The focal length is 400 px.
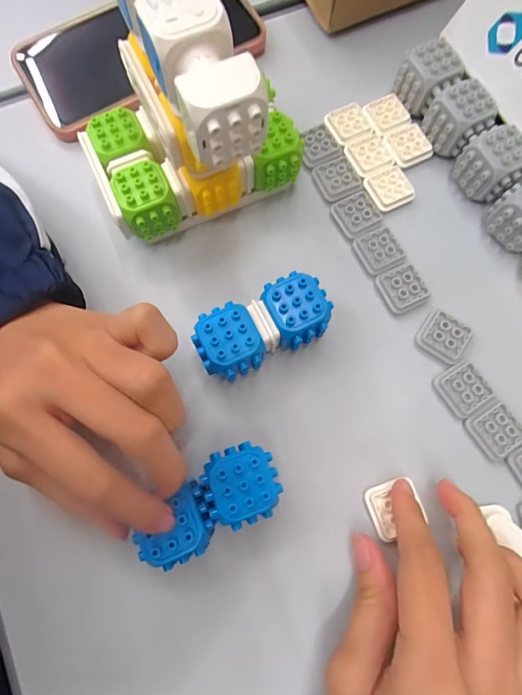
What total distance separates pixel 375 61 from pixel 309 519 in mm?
346

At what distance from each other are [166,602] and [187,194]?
0.222 meters

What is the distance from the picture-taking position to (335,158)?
26.3 cm

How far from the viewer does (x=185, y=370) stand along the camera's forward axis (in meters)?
0.237

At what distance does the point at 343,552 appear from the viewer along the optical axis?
0.701 feet

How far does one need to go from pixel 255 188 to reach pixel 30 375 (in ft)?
0.560

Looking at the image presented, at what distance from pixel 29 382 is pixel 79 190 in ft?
0.551

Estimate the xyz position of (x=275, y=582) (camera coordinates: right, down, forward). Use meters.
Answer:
(0.008, 0.125, 0.210)

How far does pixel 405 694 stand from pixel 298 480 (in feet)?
0.334

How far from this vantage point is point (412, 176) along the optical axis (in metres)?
0.271

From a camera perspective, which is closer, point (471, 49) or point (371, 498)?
point (371, 498)

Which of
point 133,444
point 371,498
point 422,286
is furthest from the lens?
point 422,286

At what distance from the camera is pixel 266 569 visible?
213 millimetres

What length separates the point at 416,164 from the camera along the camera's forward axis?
272 millimetres

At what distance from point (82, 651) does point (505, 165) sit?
35.5 cm

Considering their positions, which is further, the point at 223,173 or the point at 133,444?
the point at 223,173

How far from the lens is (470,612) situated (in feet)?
0.514

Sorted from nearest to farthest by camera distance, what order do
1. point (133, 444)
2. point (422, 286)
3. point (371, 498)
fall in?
point (133, 444), point (371, 498), point (422, 286)

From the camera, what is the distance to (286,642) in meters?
0.200

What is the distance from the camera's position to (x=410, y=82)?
26.2cm

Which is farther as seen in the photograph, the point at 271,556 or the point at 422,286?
the point at 422,286

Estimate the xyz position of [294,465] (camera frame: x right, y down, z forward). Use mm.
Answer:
(19, 67, 226)

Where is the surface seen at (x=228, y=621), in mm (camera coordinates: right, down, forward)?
(-17, 142, 205)
